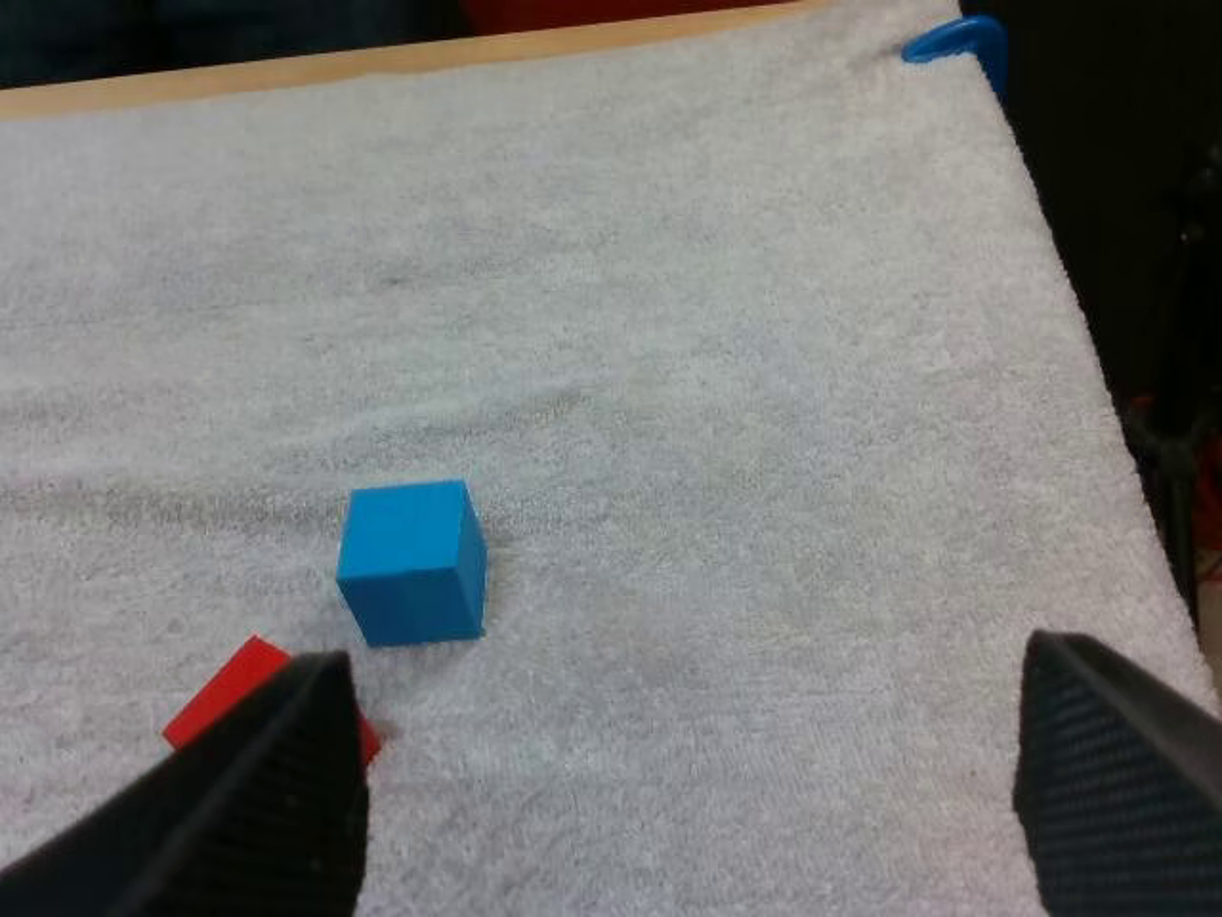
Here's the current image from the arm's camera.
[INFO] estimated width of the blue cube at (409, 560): 5.3 centimetres
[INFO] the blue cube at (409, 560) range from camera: 37.1 centimetres
